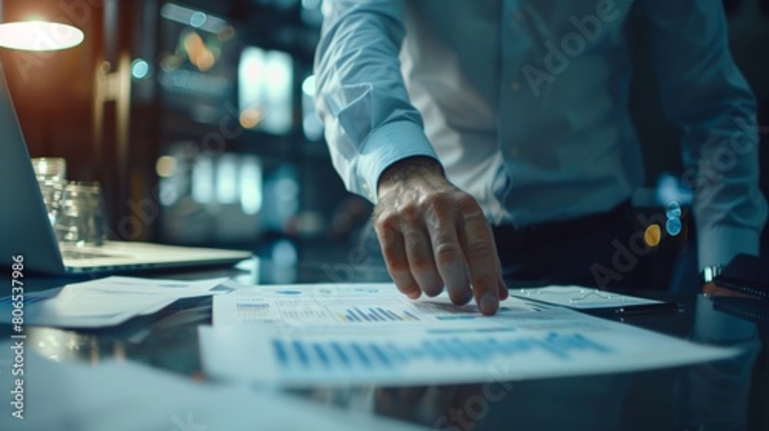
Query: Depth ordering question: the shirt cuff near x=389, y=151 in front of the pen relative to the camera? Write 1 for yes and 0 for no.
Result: 0
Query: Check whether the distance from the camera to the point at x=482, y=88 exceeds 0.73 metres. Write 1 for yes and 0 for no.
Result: 1
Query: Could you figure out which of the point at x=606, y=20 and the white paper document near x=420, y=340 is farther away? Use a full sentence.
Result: Of the point at x=606, y=20 and the white paper document near x=420, y=340, the camera is farther from the point at x=606, y=20.
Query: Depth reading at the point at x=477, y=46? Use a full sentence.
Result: From the viewpoint of this photo, the point at x=477, y=46 is 1.086 metres away.
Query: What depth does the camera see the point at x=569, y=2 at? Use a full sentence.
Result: Relative to the camera, the point at x=569, y=2 sits at a depth of 1.083 metres.
